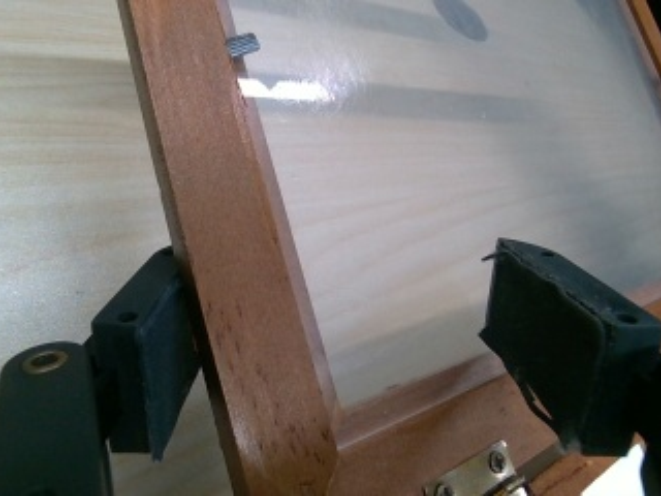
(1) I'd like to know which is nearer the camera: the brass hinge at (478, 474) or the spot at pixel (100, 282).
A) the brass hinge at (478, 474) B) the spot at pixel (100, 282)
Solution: A) the brass hinge at (478, 474)
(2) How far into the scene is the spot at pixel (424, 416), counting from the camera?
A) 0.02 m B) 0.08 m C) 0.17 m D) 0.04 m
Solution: B) 0.08 m
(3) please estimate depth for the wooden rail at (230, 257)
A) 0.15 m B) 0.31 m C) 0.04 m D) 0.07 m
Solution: D) 0.07 m
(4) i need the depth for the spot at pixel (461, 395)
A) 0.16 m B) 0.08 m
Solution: B) 0.08 m
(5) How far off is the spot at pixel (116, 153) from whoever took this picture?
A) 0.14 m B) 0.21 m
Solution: A) 0.14 m
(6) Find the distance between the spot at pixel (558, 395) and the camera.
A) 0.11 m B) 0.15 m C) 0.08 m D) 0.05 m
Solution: C) 0.08 m
